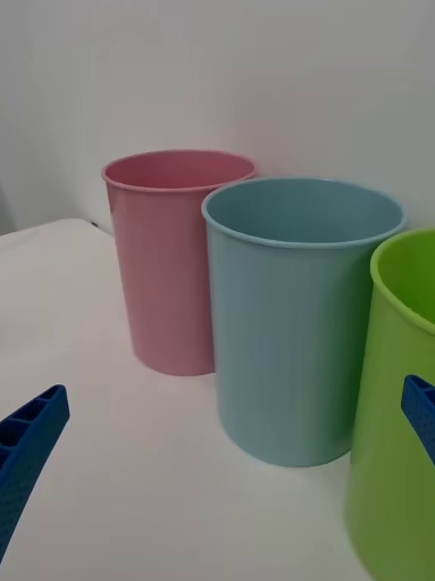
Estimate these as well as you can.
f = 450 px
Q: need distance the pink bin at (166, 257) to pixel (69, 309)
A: 27.0 cm
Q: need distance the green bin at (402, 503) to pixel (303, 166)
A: 32.3 cm
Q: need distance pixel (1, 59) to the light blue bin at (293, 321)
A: 105.2 cm
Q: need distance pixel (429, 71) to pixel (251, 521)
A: 38.4 cm
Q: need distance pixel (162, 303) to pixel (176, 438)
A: 13.4 cm
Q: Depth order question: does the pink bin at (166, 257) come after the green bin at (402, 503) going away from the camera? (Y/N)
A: Y
